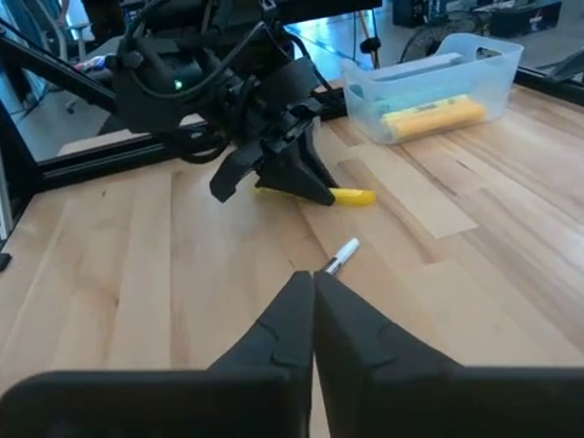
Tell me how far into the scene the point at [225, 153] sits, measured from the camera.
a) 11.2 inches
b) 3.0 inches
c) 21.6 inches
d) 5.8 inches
c
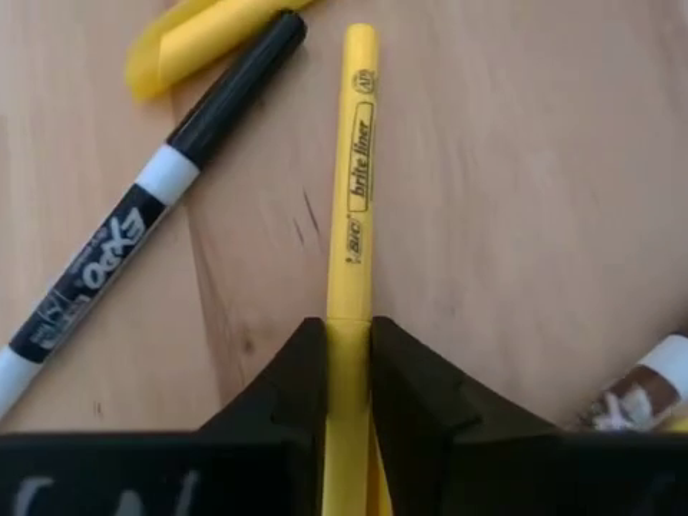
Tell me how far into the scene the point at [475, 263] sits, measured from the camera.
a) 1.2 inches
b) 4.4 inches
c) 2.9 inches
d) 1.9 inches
b
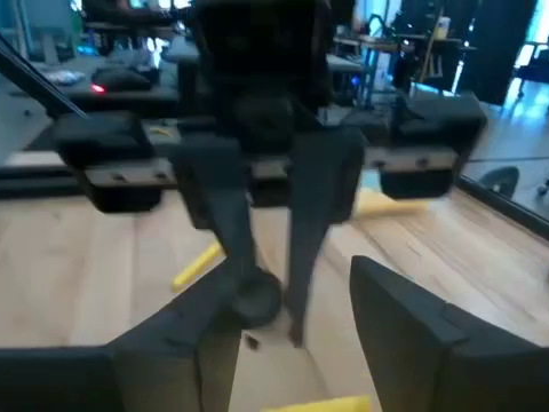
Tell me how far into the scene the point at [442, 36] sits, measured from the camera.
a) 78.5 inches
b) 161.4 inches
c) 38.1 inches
b
